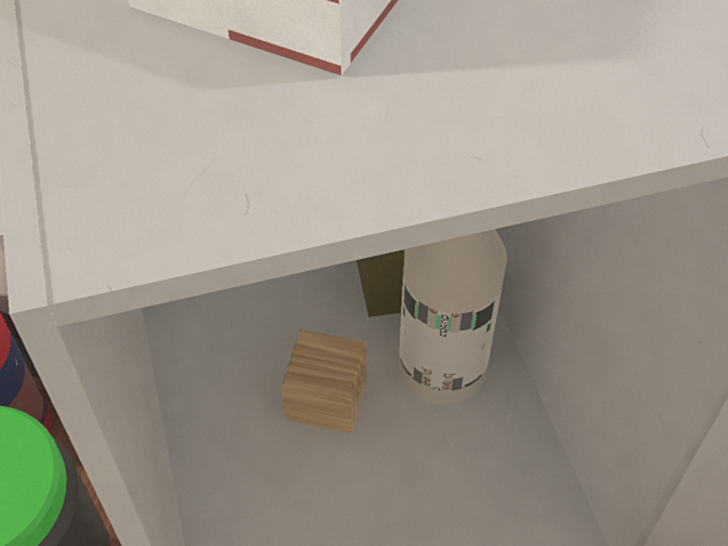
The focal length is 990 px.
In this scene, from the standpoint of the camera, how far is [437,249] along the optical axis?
482mm

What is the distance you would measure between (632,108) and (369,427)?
330 mm

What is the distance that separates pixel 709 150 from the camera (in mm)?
260

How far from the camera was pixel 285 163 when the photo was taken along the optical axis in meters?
0.257

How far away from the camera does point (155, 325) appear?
607 mm

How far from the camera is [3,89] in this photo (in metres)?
0.274

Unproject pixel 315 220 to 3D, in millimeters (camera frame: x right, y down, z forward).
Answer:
(-12, -13, 245)

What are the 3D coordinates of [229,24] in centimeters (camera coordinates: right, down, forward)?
(-3.9, -7.1, 28.3)

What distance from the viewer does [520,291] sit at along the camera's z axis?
56.9 centimetres

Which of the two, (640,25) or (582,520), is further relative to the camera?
(582,520)

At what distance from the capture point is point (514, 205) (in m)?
0.250

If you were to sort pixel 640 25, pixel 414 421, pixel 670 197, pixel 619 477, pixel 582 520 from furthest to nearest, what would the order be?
pixel 414 421 > pixel 582 520 > pixel 619 477 > pixel 670 197 > pixel 640 25

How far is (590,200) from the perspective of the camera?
0.844 ft

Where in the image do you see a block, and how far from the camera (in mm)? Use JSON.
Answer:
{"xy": [324, 380], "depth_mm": 537}

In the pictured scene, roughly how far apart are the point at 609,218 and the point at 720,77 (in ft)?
0.513

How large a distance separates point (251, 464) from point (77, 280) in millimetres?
333

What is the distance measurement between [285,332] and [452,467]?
13.3 centimetres

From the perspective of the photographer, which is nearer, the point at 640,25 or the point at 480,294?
the point at 640,25
